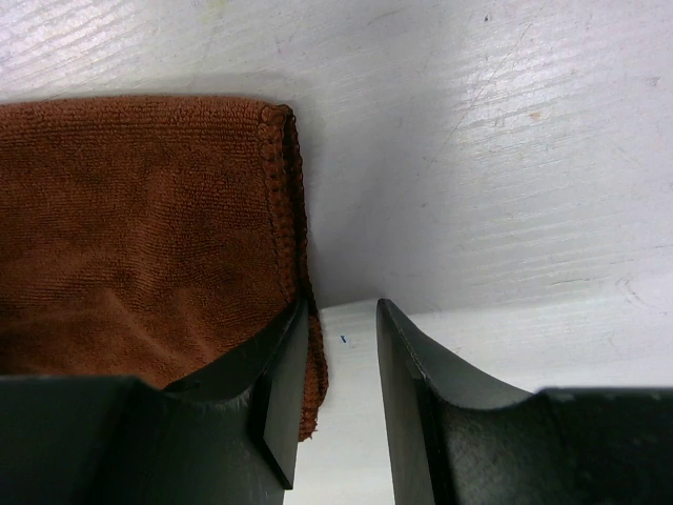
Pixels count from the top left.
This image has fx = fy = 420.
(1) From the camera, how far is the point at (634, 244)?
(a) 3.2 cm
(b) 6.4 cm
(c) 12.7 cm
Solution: c
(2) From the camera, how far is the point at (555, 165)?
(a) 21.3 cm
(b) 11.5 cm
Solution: b
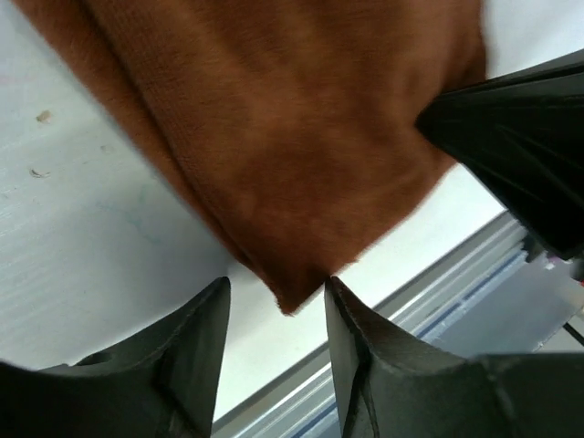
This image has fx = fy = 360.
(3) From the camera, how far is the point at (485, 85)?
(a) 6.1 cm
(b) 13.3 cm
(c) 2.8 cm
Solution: b
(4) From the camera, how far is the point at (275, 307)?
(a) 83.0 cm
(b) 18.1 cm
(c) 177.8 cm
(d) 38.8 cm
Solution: b
